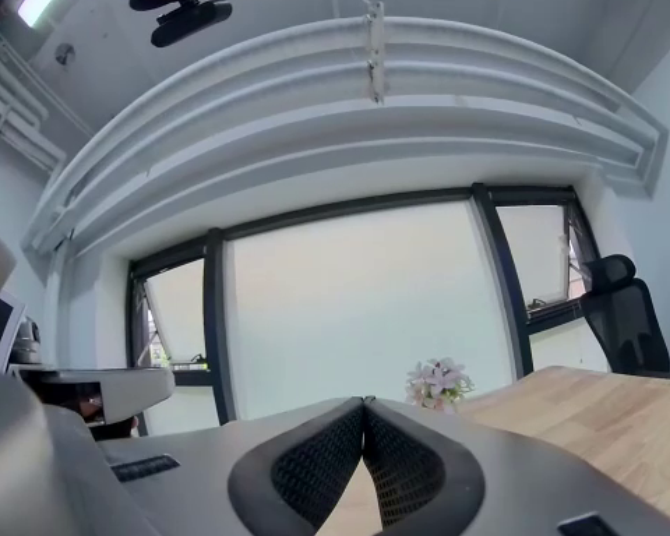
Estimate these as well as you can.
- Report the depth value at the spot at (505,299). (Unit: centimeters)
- Looks like 88.4 cm.
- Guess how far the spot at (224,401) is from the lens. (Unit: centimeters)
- 95.0 cm, roughly.
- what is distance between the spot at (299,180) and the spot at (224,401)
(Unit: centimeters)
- It's about 118.3 cm.
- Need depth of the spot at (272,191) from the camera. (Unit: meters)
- I'd say 1.039 m.
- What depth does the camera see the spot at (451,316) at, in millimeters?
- It's 968 mm away.
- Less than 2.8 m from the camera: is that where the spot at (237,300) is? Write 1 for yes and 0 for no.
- 1
